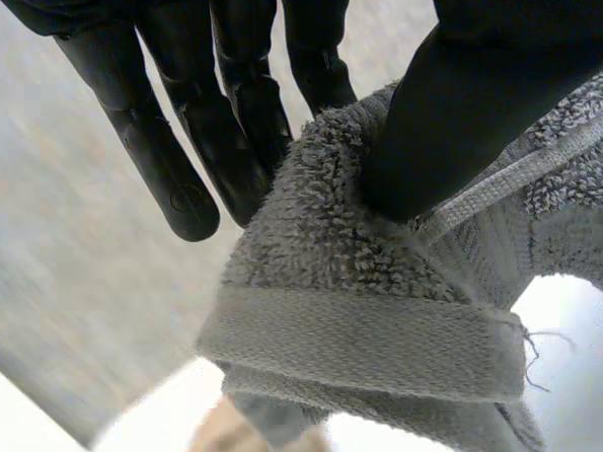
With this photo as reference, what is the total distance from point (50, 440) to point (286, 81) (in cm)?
72.1

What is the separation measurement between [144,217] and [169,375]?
0.297m

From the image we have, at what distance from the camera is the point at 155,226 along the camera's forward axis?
68.4 cm

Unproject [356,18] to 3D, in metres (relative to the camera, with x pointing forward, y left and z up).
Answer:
(0.770, -0.105, 0.399)

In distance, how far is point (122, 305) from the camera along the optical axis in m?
0.681

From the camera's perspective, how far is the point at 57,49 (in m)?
0.598

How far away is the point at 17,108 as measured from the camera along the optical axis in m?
0.589

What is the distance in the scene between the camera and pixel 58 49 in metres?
0.598

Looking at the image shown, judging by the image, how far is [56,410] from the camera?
0.662m

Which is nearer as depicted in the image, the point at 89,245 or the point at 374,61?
the point at 89,245

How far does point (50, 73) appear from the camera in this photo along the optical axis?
1.963ft

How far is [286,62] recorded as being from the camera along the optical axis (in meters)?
0.733

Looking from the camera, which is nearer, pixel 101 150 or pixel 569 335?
pixel 569 335

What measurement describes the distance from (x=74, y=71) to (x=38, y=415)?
0.548 m

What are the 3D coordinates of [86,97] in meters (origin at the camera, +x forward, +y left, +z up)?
(0.620, 0.336, 0.200)

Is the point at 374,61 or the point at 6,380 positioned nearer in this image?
the point at 6,380

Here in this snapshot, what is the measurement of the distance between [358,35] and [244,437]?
0.716 metres
